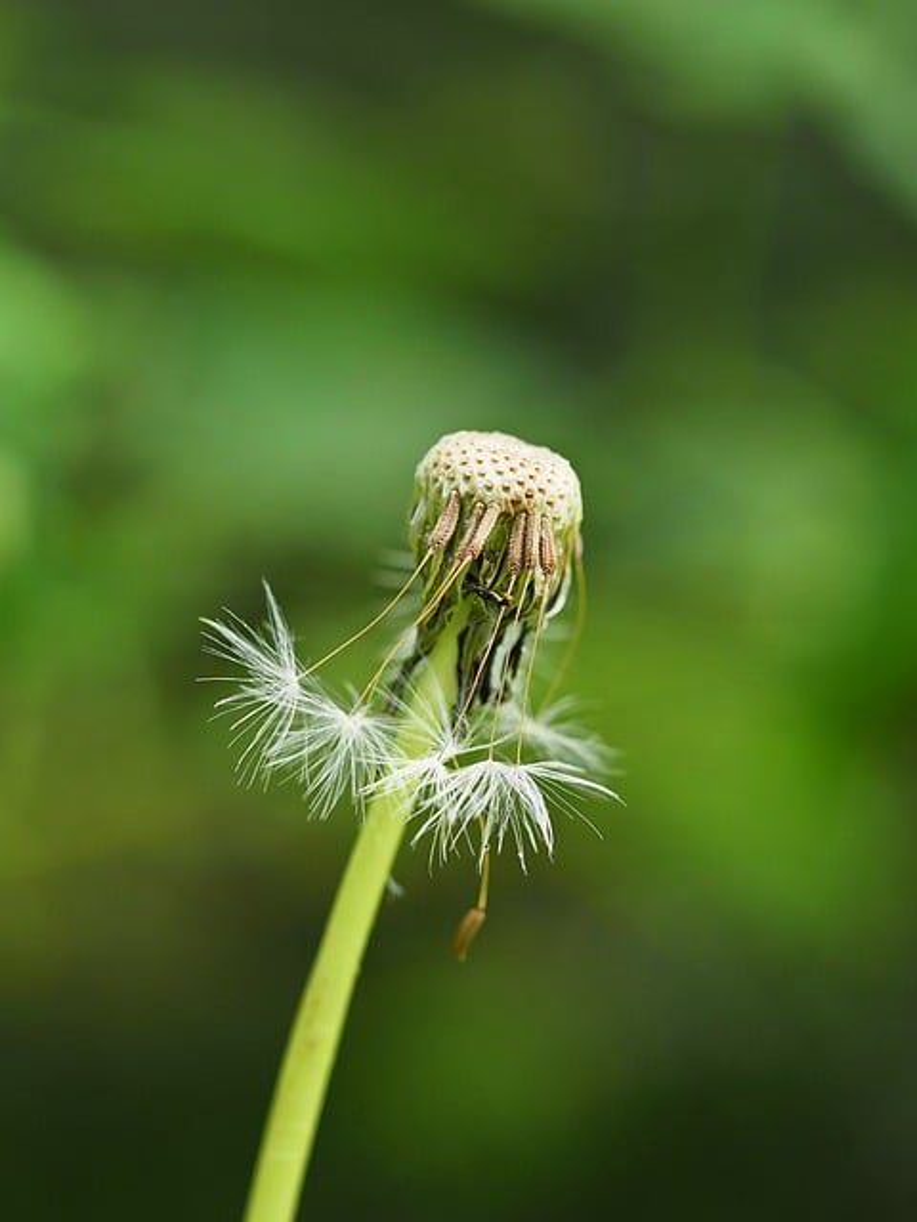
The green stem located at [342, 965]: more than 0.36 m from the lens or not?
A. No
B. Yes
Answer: A
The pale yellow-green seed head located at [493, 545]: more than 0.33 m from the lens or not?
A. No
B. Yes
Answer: A
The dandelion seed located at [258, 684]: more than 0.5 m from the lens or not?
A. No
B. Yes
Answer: A
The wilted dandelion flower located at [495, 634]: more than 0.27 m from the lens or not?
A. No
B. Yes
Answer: A
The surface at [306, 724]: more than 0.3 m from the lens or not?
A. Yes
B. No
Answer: B
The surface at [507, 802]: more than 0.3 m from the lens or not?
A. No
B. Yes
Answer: A
